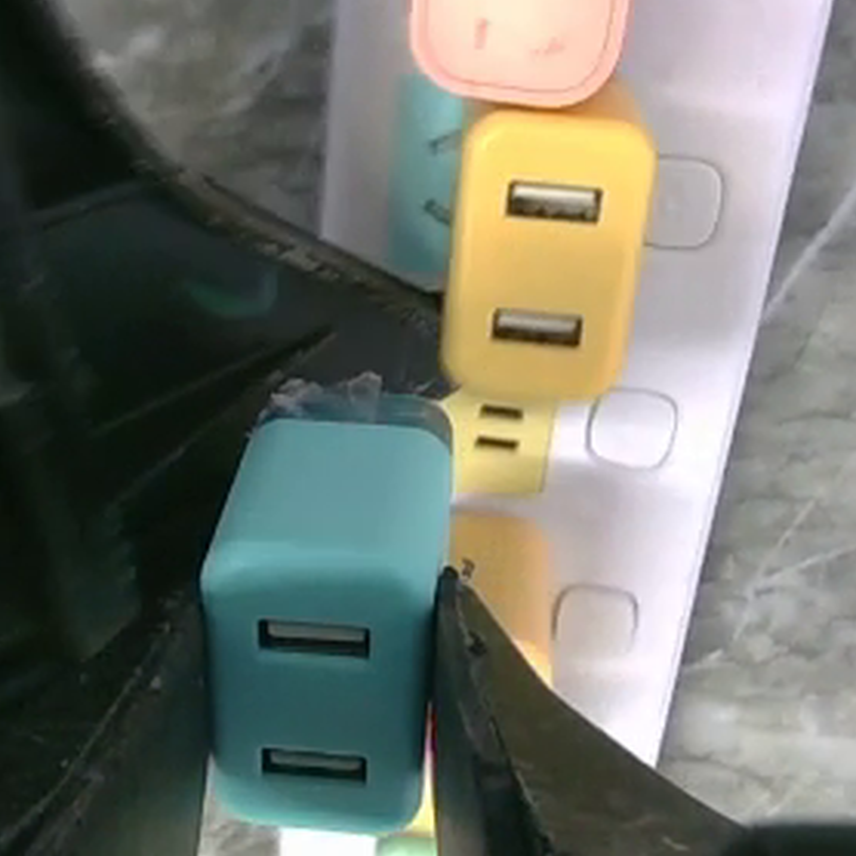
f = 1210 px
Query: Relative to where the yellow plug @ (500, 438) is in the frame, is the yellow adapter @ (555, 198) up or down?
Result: up
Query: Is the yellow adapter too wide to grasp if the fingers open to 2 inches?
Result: no
